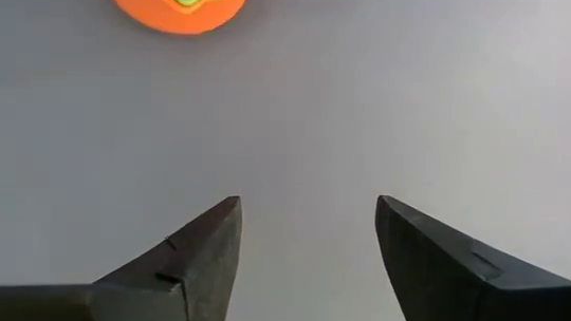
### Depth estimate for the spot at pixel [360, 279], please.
0.211 meters

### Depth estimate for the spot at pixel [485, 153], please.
0.247 meters

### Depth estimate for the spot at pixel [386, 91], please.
0.223 meters

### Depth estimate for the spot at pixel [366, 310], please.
0.211 meters

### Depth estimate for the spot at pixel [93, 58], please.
0.171 meters

